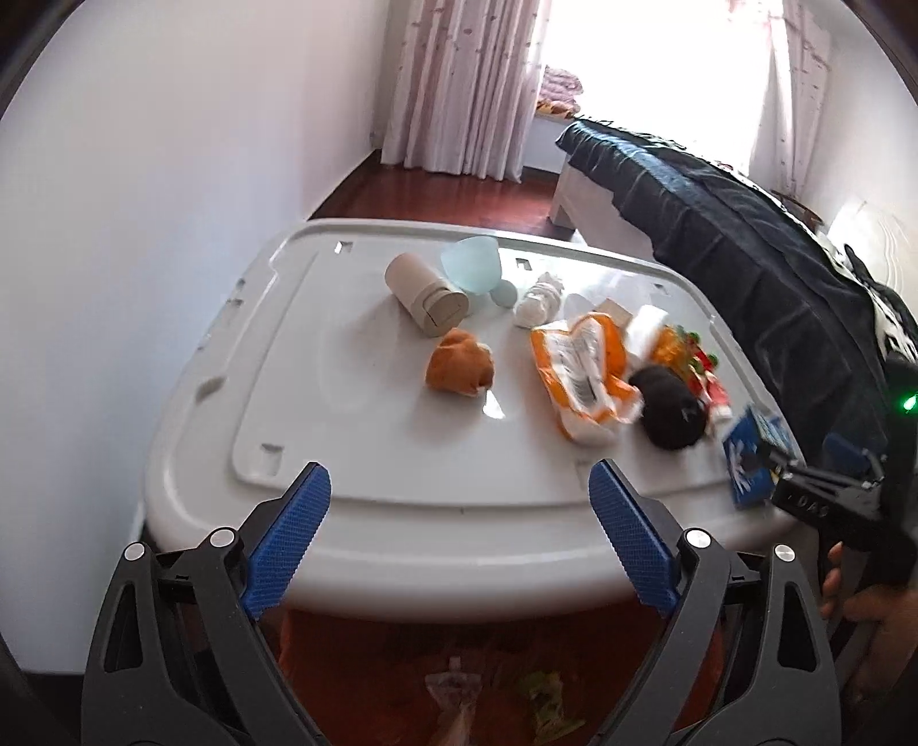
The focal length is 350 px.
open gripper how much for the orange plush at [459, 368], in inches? Approx. 1.9 inches
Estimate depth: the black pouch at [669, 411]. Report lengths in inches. Approx. 9.5 inches
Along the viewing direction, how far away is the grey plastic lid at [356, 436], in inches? Approx. 9.1 inches
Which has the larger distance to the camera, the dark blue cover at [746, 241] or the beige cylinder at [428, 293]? The dark blue cover
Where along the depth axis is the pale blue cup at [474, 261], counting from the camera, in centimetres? Approx. 33.6 centimetres
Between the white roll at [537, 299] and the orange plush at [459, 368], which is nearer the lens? The orange plush
